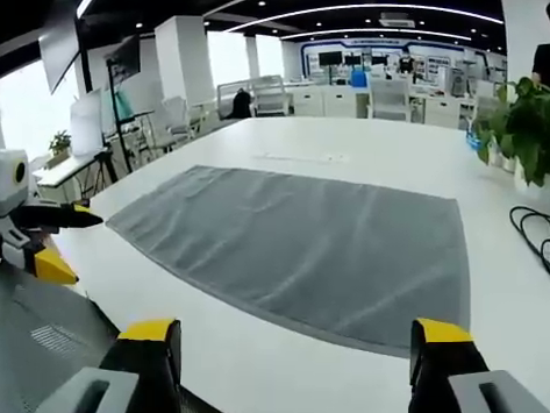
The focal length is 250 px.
Out of the spot at pixel [371, 98] and the spot at pixel [86, 125], the one further from the camera is the spot at pixel [371, 98].
Taking depth into account, the spot at pixel [418, 186] and the spot at pixel [458, 234] are 16.7 centimetres apart.
The direct distance between the spot at pixel [418, 34] and the spot at pixel [286, 285] works out to 748.0 centimetres.
